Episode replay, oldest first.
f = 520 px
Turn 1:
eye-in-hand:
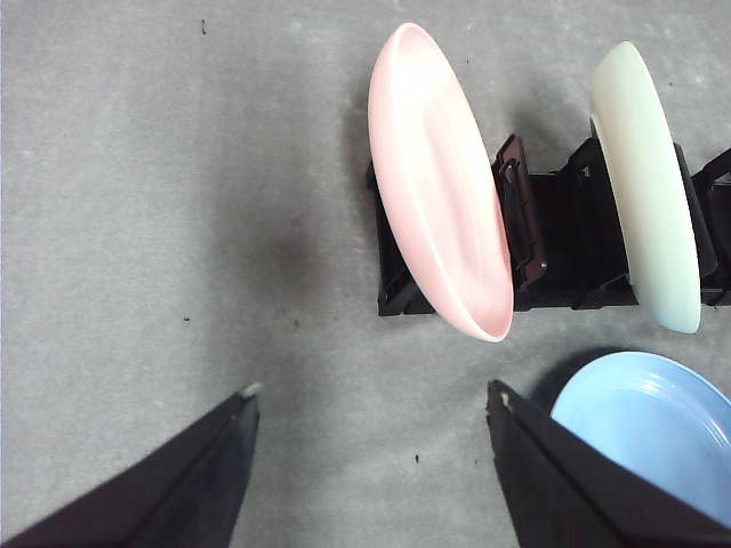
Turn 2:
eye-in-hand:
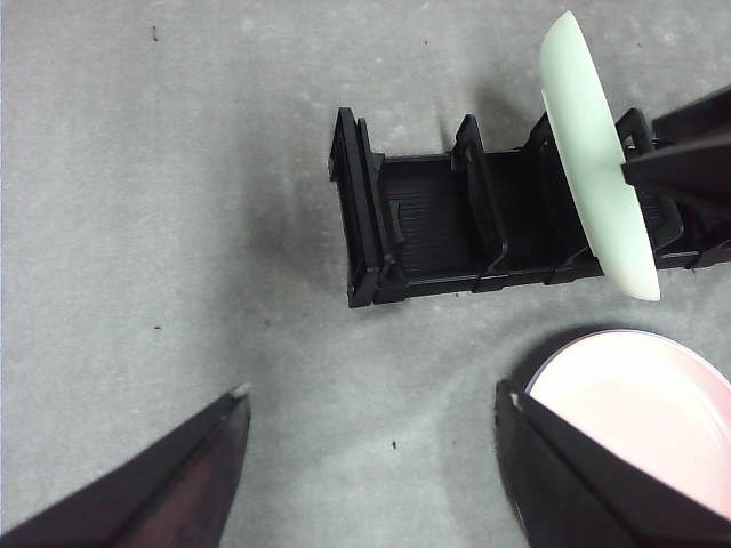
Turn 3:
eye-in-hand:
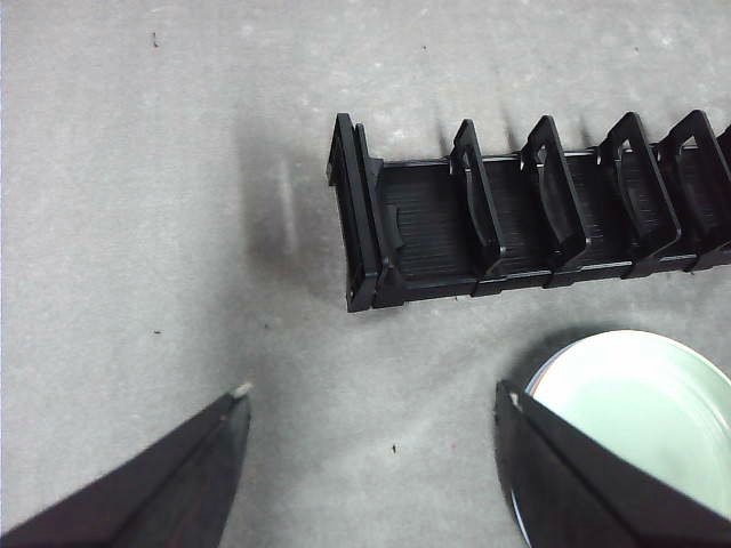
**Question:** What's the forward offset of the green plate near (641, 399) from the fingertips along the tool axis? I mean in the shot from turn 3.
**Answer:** 24.0cm.

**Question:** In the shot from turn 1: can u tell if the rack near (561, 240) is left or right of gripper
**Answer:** Right.

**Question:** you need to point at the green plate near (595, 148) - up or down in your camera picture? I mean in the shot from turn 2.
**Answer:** Up.

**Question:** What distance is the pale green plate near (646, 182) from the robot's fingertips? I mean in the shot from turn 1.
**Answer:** 23.4cm.

